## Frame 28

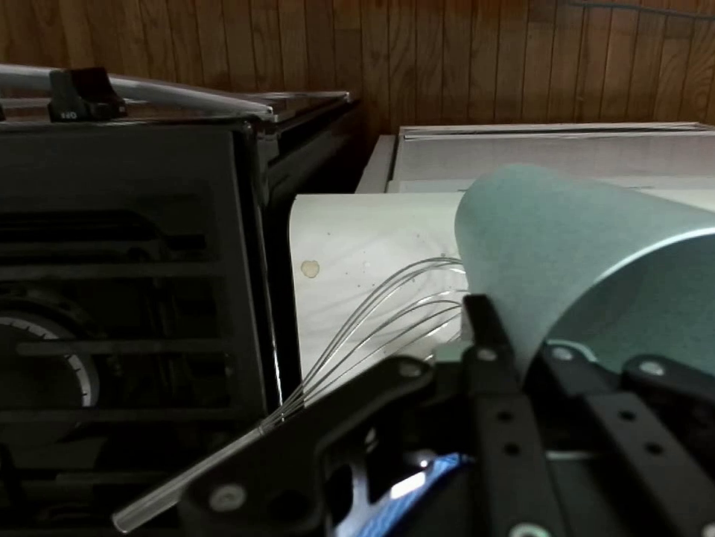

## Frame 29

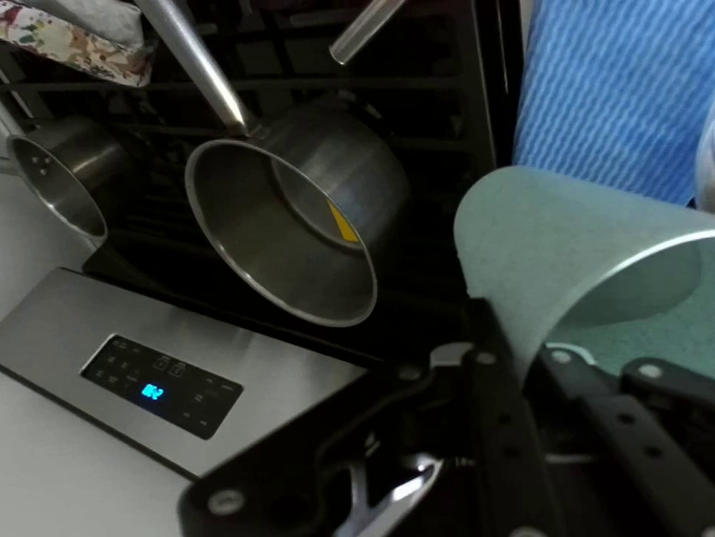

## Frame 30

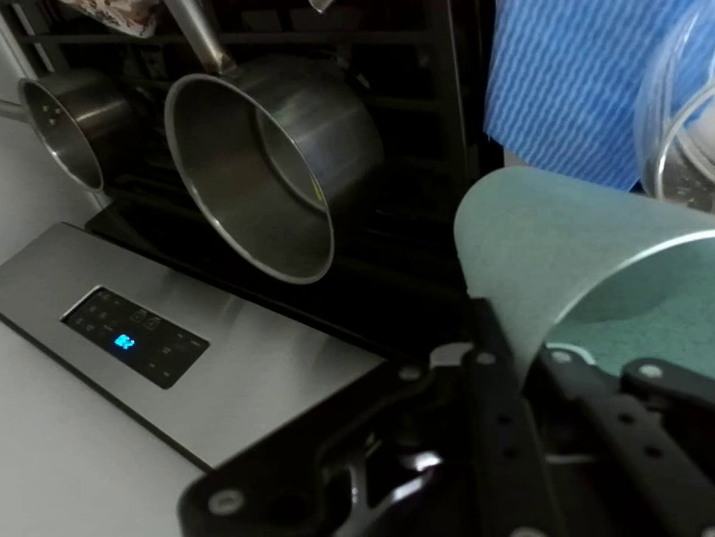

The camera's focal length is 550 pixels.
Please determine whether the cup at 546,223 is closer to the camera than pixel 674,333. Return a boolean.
True

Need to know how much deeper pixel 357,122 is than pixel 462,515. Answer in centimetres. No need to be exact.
Around 38 centimetres.

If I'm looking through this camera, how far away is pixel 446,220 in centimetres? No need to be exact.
Around 50 centimetres.

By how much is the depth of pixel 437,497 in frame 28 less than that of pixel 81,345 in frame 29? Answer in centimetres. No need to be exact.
72 centimetres.

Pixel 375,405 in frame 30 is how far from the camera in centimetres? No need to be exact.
Around 11 centimetres.

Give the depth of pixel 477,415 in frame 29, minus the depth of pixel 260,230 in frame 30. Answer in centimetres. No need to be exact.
-47 centimetres.

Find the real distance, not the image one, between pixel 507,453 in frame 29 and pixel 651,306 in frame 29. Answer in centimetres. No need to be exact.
Around 14 centimetres.

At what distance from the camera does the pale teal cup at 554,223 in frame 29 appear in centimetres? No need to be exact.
Around 16 centimetres.

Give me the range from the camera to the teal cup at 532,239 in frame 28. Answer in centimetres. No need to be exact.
Around 16 centimetres.

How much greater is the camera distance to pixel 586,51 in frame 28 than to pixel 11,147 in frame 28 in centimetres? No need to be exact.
Around 82 centimetres.

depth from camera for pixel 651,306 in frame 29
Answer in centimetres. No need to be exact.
Around 20 centimetres.

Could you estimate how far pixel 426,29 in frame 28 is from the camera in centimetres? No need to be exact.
Around 115 centimetres.

